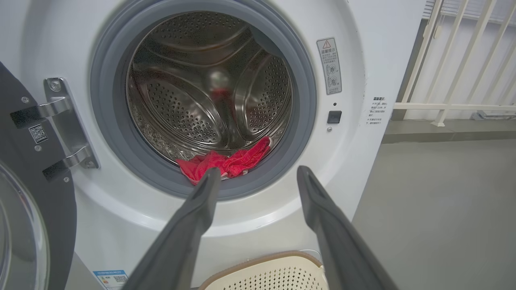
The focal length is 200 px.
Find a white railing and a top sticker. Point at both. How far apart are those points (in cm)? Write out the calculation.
White railing: at (465, 85), depth ≈ 140.2 cm
Top sticker: at (327, 46), depth ≈ 28.0 cm
Offset across the image ≈ 152.1 cm
Depth offset = 140.2 - 28.0 = 112.2 cm
Total distance = √(offset across the image² + depth offset²) = √(152.1² + 112.2²) = 189.0 cm
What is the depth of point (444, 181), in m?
0.987
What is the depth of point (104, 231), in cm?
36.1
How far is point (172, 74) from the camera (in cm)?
60.1
